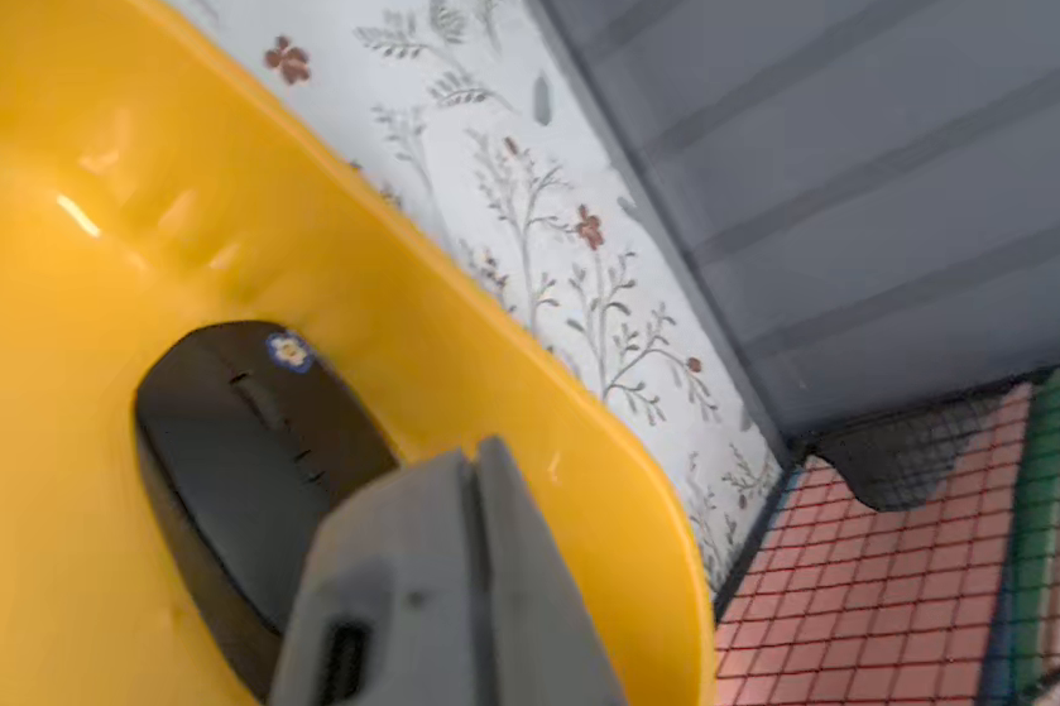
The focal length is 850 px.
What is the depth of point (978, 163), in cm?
34.8
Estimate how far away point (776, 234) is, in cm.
40.5
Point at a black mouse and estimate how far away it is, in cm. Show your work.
Location: (259, 442)
Edge pixels: (170, 545), (380, 433)
Size in the image = √((380 − 170)² + (545 − 433)²) = 238 px
Real size ≈ 5.2 cm
Depth = focal length × real size / size in the image = 850 × 5.2 / 238 = 18.6 cm
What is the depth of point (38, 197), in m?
0.196
